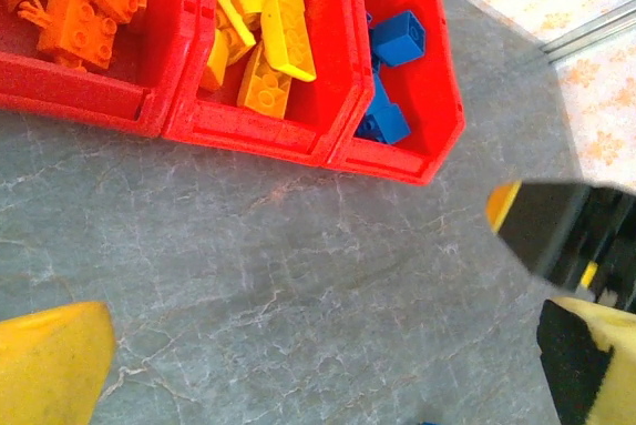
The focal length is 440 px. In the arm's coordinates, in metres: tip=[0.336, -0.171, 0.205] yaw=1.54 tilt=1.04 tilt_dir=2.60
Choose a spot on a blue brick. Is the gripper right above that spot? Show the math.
Blue brick: pixel (397, 37)
Spot straight below the gripper: (96, 337)
Gap right in the image ≈ 0.189 m
Gap up in the image ≈ 0.248 m
Image right, in the arm's axes = (cos(yaw), sin(yaw)) = (cos(1.54), sin(1.54)) = (0.031, 1.000)
Image up, in the arm's axes = (-sin(yaw), cos(yaw)) = (-1.000, 0.031)
Move = gap right × image right + gap up × image up = 0.189 × (0.031, 1.000) + 0.248 × (-1.000, 0.031) = (-0.242, 0.197) m
Target = tip + move = (0.336, -0.171) + (-0.242, 0.197) = (0.094, 0.026) m
Distance to move = √((-0.242)² + 0.197²) = 0.312 m
Lined up (within 0.02 m)? 0.312 ≥ 0.02, so no
